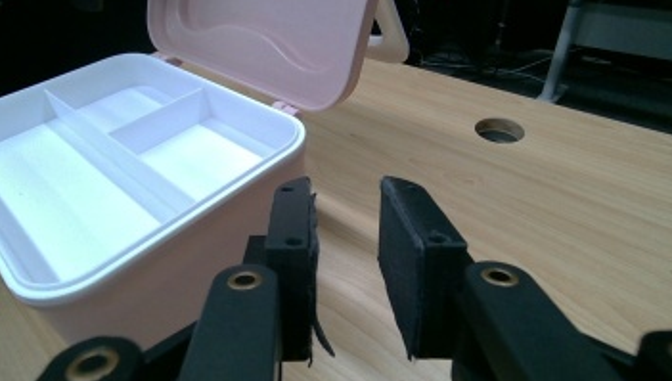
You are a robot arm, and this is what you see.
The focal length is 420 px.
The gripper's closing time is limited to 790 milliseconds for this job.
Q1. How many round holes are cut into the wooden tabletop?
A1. Just one

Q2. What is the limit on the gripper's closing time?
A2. The gripper's closing time is limited to 790 milliseconds.

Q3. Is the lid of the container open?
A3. Yes, the lid is standing open.

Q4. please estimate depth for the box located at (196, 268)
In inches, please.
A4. ~7.8 in.

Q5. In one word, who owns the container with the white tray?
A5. Unknown

